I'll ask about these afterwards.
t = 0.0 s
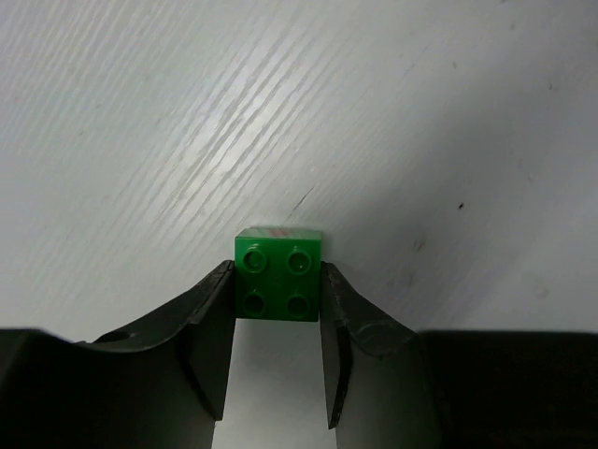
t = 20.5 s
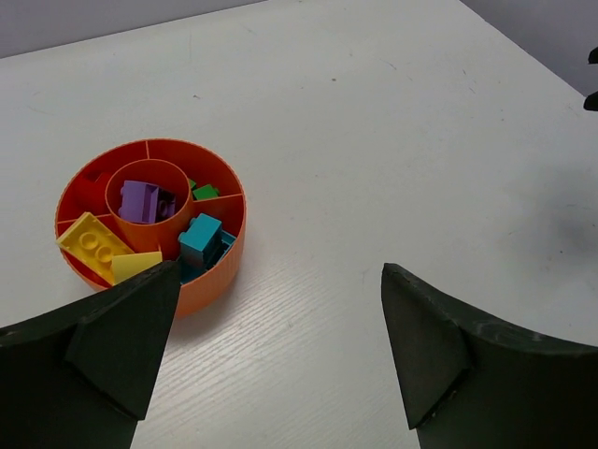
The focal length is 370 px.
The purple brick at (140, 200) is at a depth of 27.8 centimetres.
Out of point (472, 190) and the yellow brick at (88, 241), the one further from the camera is point (472, 190).
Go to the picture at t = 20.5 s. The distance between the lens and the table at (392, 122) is 52.5 centimetres.
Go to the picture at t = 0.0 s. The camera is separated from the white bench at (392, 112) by 14.4 centimetres.
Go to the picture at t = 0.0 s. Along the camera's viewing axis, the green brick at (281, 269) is 13.1 centimetres out.
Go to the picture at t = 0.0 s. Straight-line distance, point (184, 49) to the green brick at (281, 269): 9.6 centimetres.
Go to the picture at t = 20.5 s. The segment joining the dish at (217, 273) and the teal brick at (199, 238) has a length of 3.3 centimetres.
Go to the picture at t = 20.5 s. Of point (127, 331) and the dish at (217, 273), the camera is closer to point (127, 331).
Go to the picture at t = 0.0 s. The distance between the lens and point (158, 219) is 15.8 centimetres.
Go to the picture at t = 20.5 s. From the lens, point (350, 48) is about 59.7 centimetres away.
